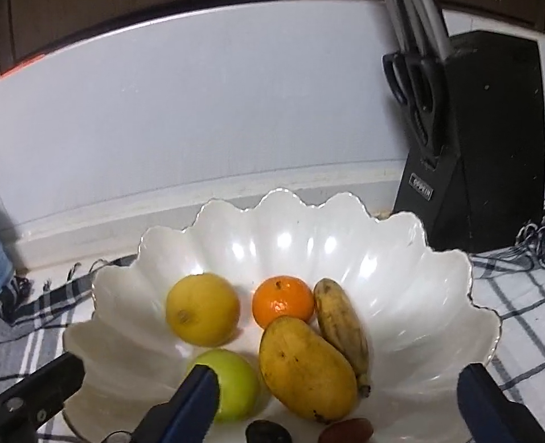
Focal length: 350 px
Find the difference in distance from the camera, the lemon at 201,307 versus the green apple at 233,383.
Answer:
5.4 centimeters.
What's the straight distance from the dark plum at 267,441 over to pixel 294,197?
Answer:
21.3 centimeters.
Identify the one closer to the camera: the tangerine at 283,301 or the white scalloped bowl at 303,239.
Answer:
The tangerine.
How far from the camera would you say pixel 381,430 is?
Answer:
18.0 centimeters.
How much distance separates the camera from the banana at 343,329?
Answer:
23.0 centimeters.
